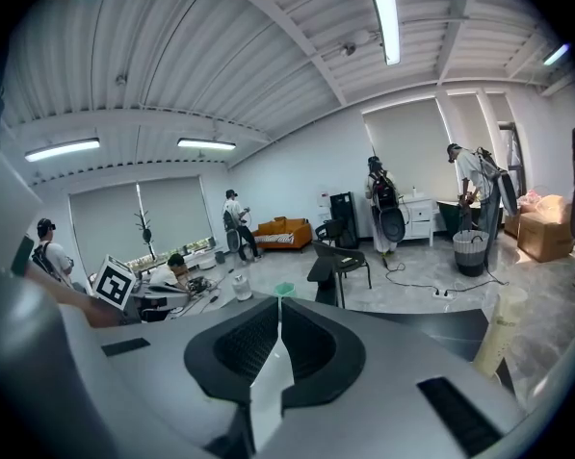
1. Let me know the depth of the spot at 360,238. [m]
approx. 2.81 m
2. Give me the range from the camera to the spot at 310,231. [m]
approx. 3.33 m
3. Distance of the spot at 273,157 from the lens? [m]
approx. 3.35 m
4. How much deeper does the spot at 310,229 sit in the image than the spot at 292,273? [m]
approx. 1.09 m
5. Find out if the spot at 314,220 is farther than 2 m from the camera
yes
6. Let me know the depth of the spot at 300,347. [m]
approx. 0.09 m
